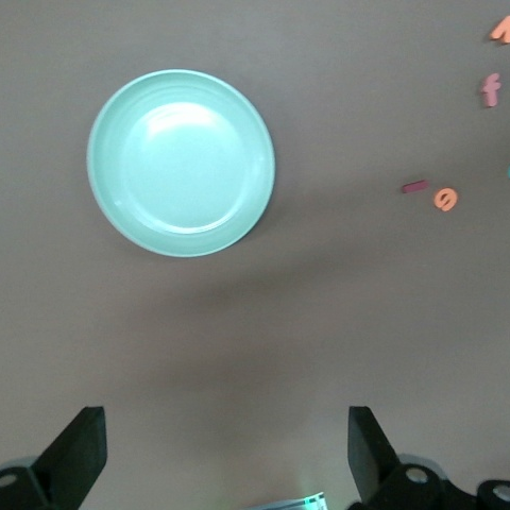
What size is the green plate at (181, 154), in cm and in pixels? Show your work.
Physical size ≈ 19.6 cm
Edge pixels: (181, 70), (181, 256)
Size in pixels = 256 - 70 = 186 px
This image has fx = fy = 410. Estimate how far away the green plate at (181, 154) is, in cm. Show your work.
Distance = focal length × physical size / size in pixels = 410 × 19.6 / 186 = 43.2 cm
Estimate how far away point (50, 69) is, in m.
0.426
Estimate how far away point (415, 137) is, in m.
0.461
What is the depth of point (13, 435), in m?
0.563
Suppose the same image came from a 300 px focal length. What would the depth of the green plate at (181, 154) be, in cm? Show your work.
Distance = focal length × physical size / size in pixels = 300 × 19.6 / 186 = 31.6 cm
